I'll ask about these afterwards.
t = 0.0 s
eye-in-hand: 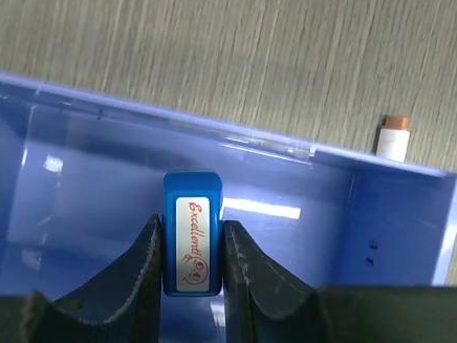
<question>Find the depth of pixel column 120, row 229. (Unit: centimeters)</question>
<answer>approximately 19.8 cm</answer>
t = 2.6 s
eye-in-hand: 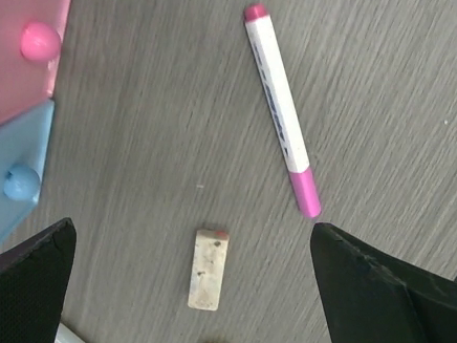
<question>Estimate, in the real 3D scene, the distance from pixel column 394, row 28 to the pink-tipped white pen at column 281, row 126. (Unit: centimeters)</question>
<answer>approximately 7.6 cm</answer>
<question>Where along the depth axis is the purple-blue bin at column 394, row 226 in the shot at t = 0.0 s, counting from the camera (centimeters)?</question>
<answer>approximately 16.2 cm</answer>
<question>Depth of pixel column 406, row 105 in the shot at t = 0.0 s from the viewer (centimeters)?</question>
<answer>approximately 20.8 cm</answer>
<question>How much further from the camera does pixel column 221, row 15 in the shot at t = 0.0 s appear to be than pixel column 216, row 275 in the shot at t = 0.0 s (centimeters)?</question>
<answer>approximately 6.6 cm</answer>
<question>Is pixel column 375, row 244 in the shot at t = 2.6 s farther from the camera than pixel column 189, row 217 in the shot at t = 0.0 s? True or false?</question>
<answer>true</answer>
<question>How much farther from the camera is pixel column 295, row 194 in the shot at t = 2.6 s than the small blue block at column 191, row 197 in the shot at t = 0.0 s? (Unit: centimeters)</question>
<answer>12.7 cm</answer>
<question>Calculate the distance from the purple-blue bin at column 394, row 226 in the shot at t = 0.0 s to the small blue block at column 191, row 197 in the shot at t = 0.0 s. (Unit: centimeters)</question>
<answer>approximately 8.5 cm</answer>
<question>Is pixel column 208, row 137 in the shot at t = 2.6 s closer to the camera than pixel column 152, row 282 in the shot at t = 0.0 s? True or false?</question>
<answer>false</answer>
